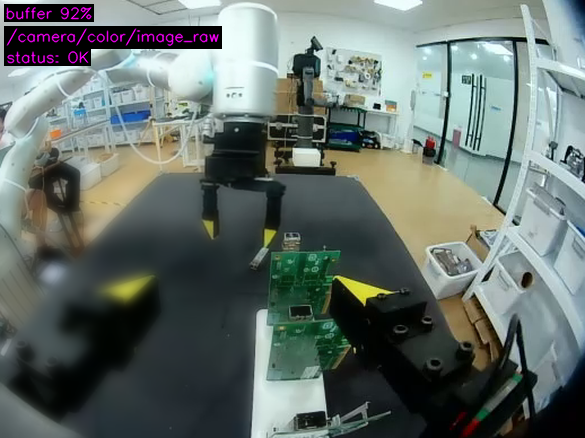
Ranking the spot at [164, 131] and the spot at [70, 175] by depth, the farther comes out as the spot at [164, 131].
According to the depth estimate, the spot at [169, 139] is 3.4 m from the camera.
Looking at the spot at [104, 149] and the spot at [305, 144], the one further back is the spot at [104, 149].
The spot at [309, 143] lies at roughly 2.6 m from the camera.
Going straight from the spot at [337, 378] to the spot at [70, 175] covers 2.0 m.
